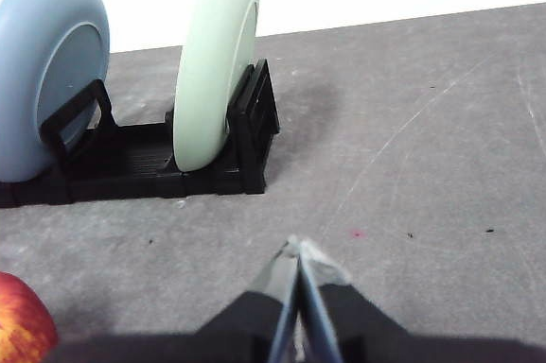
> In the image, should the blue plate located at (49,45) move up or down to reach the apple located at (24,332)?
Down
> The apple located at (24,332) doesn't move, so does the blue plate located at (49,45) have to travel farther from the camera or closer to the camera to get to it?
Closer
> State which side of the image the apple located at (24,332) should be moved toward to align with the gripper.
Right
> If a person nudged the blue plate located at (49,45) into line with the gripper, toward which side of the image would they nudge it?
Right
